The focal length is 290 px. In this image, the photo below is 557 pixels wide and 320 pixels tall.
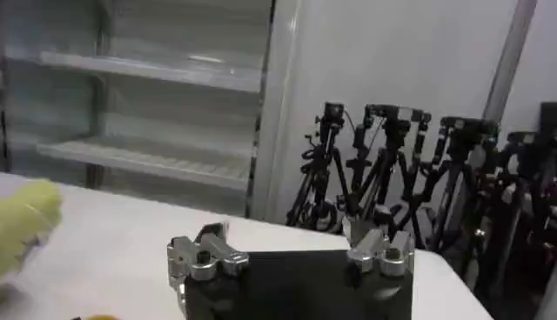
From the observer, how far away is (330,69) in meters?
1.502

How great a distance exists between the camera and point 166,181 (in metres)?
1.490

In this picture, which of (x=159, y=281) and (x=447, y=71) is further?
(x=447, y=71)

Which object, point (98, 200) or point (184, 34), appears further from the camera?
point (184, 34)

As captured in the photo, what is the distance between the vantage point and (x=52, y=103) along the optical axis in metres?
1.237

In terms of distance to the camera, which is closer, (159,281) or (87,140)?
(159,281)

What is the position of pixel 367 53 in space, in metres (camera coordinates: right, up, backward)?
(0.441, 0.576, -1.477)

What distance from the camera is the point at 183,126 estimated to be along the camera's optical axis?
1457 mm

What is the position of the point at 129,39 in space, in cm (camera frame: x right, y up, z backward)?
(-76.3, 62.8, -142.6)

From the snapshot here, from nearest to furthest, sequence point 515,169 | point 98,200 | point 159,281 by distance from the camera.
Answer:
point 159,281
point 98,200
point 515,169

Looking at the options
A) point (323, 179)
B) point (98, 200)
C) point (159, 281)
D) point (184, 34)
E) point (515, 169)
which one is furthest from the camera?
point (184, 34)

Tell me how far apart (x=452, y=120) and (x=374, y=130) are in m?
0.375

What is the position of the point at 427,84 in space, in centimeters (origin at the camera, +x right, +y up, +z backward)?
(75.4, 41.7, -148.1)

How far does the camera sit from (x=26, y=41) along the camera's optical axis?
3.676ft

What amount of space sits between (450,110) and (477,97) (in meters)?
0.144

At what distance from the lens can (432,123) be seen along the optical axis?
4.962 ft

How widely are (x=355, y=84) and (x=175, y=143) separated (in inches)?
38.76

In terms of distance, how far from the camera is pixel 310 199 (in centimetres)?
119.6

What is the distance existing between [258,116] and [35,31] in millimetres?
1016

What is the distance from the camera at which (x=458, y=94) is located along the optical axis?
1477 millimetres

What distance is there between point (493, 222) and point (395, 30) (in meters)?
0.995

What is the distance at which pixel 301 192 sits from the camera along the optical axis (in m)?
1.162

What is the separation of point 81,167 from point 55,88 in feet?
1.427
